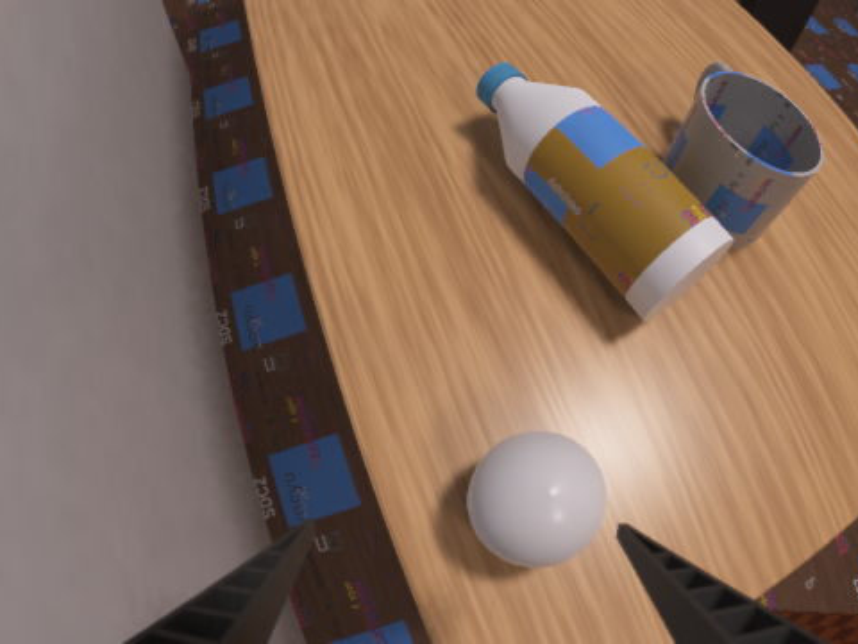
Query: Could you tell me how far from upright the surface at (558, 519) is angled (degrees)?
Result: Around 68°.
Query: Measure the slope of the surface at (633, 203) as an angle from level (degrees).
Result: Around 31°.
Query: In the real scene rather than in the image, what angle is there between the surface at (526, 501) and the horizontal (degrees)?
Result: Around 21°.
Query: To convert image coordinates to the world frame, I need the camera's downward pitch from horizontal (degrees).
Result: Around 65°.
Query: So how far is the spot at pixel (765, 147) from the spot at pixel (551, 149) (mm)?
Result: Around 167 millimeters.
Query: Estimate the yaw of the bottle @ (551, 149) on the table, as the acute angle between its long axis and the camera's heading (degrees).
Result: Around 34°.
